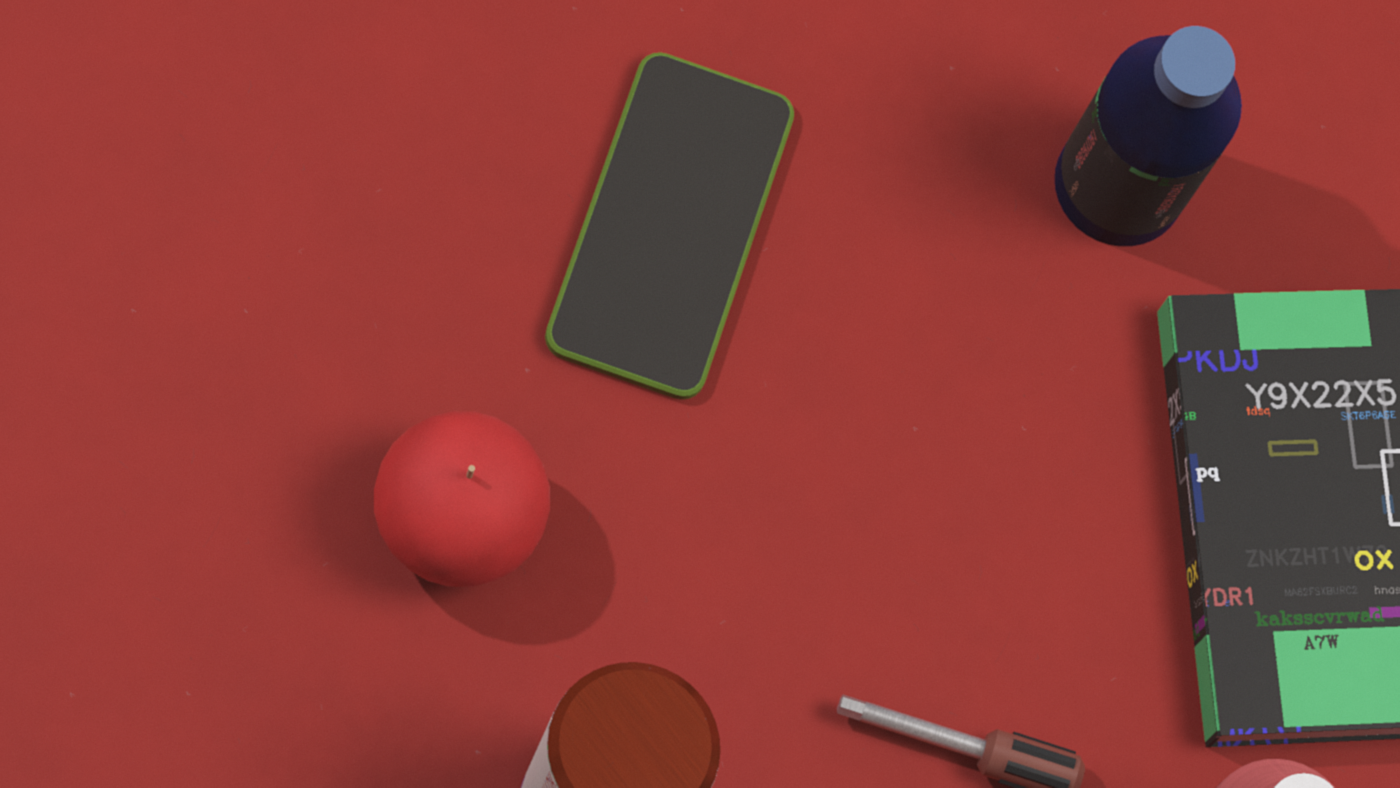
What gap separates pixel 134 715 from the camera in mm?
1850

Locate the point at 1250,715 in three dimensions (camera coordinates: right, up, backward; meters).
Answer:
(0.225, -0.131, -1.892)

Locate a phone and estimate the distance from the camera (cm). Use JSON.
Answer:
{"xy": [670, 226], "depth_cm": 193.6}

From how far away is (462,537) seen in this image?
6.004 ft

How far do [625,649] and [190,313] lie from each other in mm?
226

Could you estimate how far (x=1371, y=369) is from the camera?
1946 millimetres

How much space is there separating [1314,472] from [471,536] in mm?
360

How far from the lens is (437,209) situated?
193.3 cm

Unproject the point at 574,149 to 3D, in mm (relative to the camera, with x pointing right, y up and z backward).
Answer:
(-53, 103, -1950)

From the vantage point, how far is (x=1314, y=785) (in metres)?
1.775

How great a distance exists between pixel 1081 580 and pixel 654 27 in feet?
0.975

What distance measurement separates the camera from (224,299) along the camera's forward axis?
1908 millimetres

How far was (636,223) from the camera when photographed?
6.347 ft

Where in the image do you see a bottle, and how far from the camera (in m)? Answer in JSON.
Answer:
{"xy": [1149, 137], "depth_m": 1.872}

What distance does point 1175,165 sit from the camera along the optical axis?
187.9cm

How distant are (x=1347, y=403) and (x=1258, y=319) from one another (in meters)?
0.051
